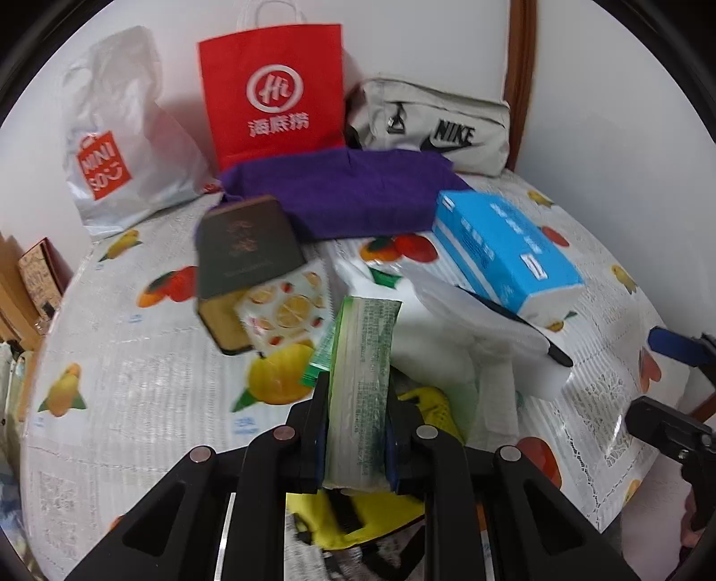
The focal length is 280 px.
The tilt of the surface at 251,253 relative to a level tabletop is 1 deg.
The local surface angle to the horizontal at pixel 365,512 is 3 deg.
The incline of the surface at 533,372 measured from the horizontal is 72 deg.
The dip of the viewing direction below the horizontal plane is 45 deg.
